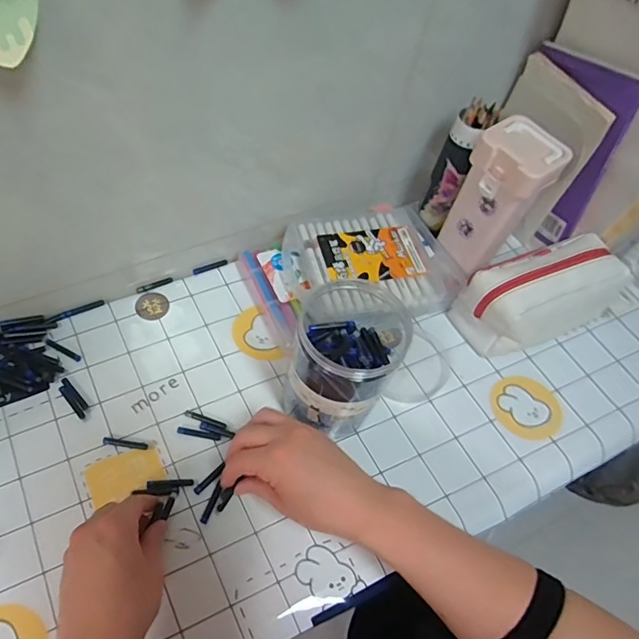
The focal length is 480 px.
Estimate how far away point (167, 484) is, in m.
0.47
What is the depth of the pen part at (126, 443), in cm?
49.4
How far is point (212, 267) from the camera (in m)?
0.61
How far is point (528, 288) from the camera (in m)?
0.52
